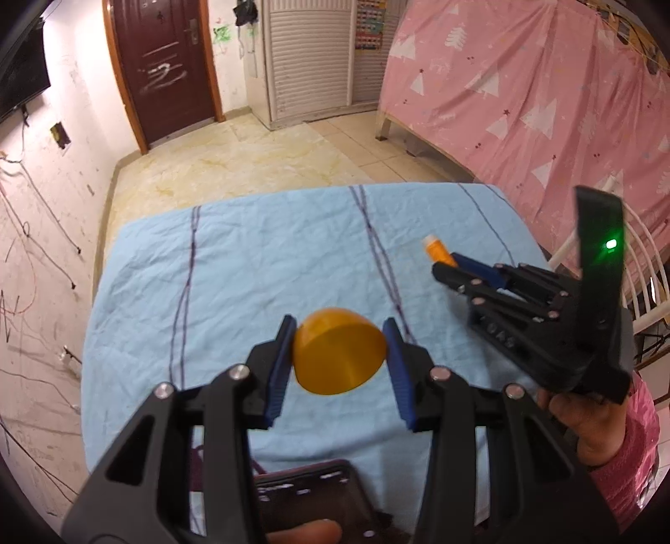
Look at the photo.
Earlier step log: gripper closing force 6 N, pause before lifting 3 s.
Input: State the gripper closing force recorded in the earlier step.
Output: 6 N
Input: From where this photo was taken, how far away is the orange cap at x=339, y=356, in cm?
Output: 10.2 cm.
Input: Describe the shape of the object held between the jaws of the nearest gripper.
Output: Rounded, like a cup or dome
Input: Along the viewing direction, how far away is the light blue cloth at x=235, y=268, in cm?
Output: 25.0 cm.
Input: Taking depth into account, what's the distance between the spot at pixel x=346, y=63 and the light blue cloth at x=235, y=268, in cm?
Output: 227.8 cm.
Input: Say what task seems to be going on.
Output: Picking up small objects with handheld grippers
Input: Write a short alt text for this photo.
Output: Grippers over a cloth-covered table
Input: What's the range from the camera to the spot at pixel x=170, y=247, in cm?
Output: 25.9 cm.
